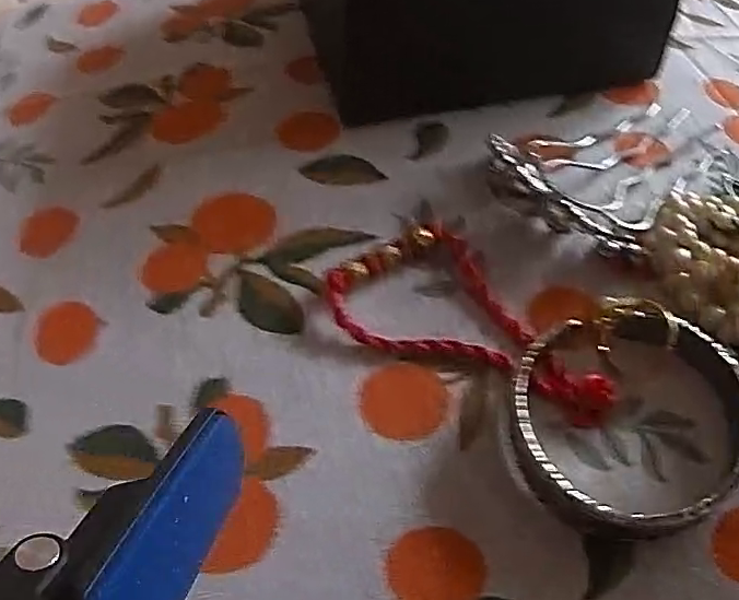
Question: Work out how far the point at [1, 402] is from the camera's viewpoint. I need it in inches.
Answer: Close to 6.3 inches.

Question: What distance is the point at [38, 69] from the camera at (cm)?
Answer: The camera is 25.2 centimetres from the point at [38, 69].

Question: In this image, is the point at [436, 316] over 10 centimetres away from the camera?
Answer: Yes.

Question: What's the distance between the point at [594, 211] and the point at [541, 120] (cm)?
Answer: Straight line: 4.6 centimetres.

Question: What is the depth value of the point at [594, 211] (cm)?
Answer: 19.5 centimetres.

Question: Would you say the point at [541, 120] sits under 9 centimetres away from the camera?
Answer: No.

